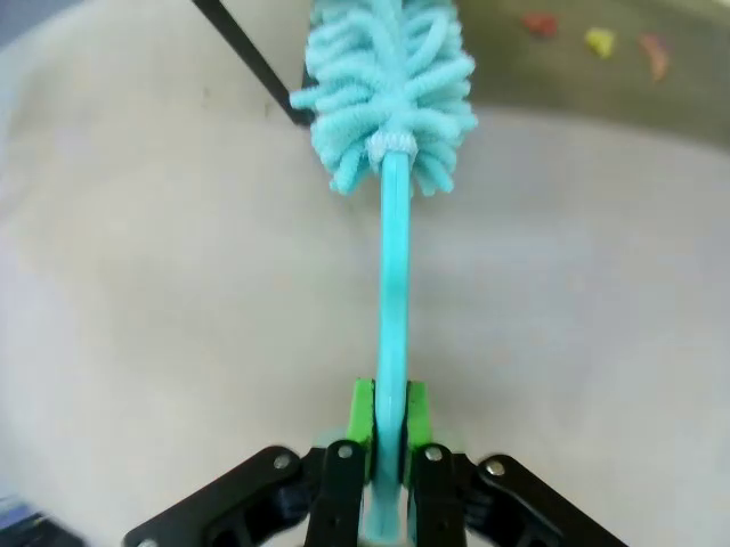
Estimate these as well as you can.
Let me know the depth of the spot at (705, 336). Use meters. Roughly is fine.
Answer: 0.22 m
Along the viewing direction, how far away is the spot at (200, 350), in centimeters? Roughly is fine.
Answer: 28 cm
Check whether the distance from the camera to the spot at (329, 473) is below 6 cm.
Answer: no
